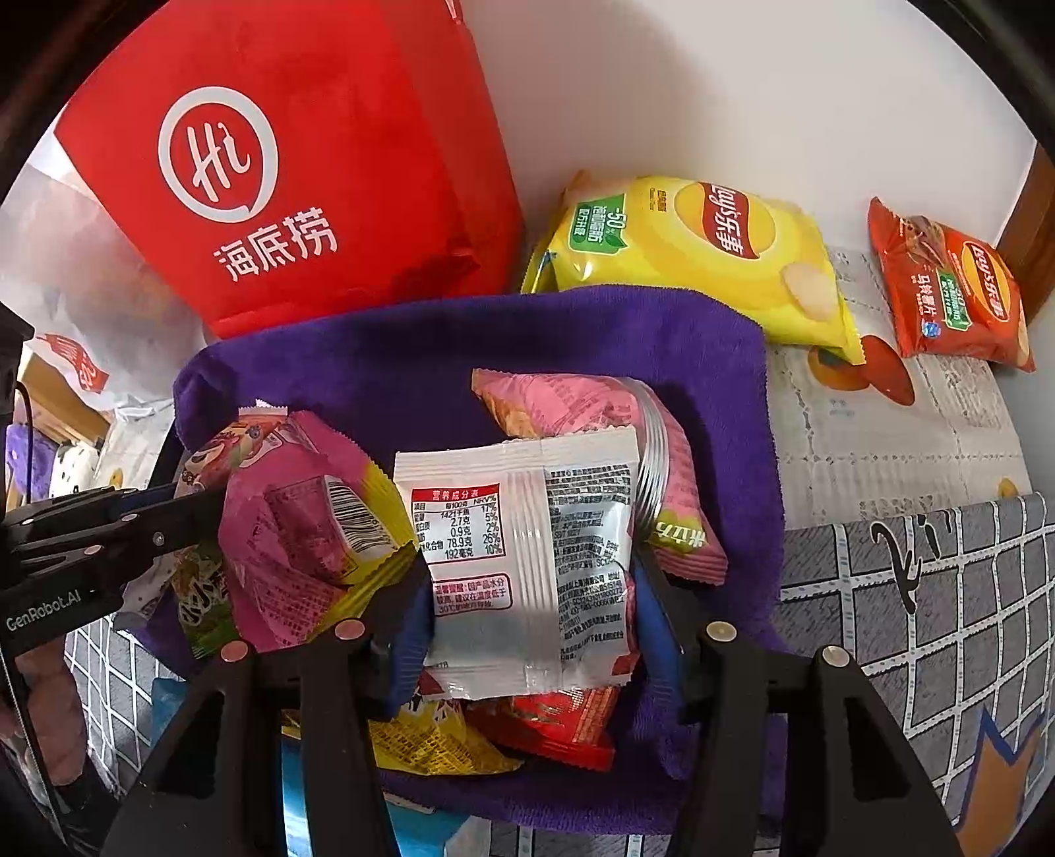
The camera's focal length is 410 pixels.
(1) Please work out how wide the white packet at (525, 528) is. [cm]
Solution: 5.0
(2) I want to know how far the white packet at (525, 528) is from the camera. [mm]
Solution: 94
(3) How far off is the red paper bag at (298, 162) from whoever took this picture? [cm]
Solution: 11.9
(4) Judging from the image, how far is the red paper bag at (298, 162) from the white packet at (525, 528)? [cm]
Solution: 17.5
